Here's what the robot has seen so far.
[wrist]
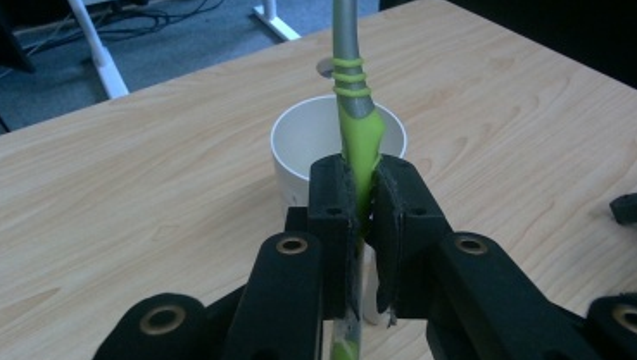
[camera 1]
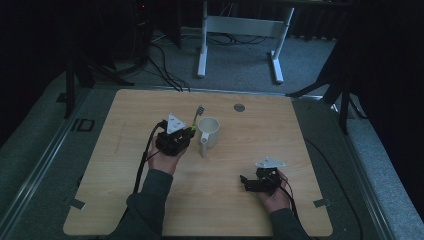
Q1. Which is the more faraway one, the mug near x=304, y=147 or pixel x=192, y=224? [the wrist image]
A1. pixel x=192, y=224

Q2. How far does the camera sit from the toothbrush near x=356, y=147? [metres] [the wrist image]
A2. 0.099 meters

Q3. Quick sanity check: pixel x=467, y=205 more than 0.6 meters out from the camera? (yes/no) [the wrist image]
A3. no

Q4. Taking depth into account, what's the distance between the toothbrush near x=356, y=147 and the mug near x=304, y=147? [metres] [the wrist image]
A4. 0.148 meters

